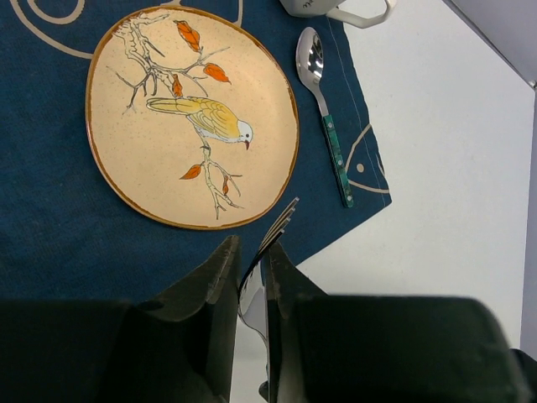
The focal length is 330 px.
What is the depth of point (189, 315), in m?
0.061
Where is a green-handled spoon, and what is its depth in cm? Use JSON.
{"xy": [308, 48], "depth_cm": 35.6}
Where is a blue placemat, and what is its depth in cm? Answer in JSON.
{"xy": [73, 241], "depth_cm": 25.2}
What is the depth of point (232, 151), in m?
0.319
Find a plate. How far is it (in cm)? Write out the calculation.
Location: (193, 119)
Edges: (86, 117), (297, 117)
Size in the image = 297 - 86 = 211 px
True size: about 19.5 cm
Distance = focal length * true size / size in the image = 330 * 19.5 / 211 = 30.5 cm
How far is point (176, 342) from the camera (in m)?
0.049
